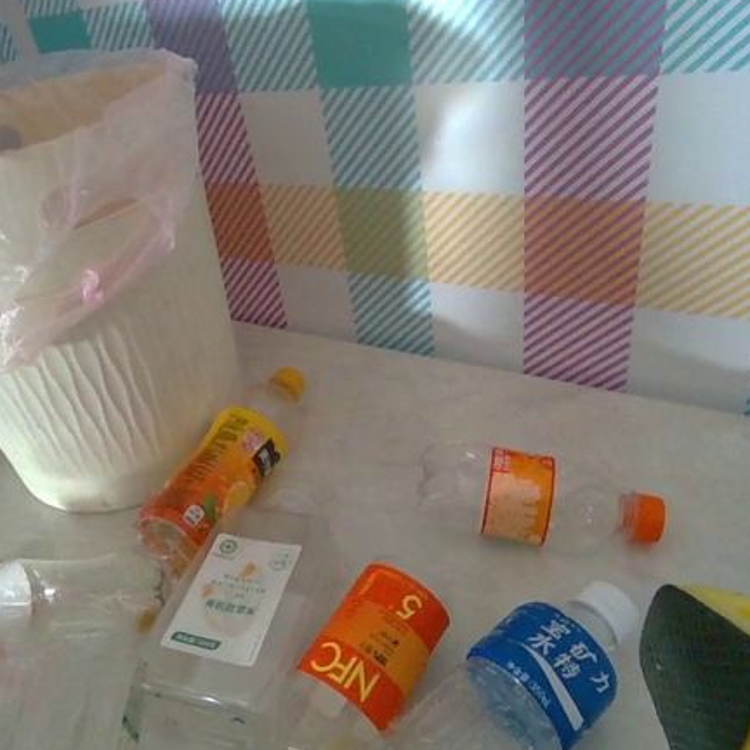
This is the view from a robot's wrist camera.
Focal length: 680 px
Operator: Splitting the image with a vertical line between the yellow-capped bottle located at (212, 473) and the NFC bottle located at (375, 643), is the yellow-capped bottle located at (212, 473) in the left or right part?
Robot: Left.
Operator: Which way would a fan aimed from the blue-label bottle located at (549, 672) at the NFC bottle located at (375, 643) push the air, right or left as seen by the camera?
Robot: Left.
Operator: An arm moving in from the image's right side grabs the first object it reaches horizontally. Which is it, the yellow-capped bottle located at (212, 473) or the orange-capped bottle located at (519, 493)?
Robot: The orange-capped bottle.
